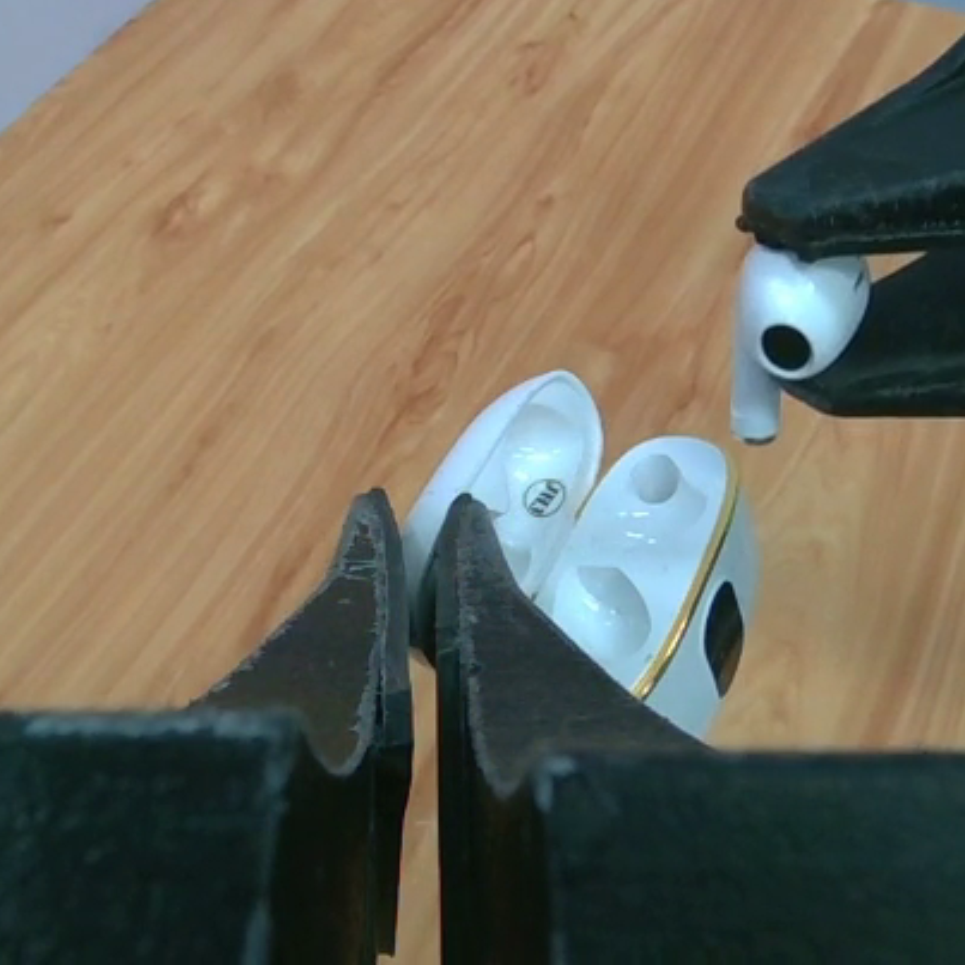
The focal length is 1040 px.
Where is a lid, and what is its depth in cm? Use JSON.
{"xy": [520, 463], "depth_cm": 15.4}
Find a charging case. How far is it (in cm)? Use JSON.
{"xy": [633, 544], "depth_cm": 14.6}
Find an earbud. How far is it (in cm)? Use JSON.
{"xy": [803, 300], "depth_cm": 11.3}
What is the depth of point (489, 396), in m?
0.501
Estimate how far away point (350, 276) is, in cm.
55.4
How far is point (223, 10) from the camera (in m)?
0.703
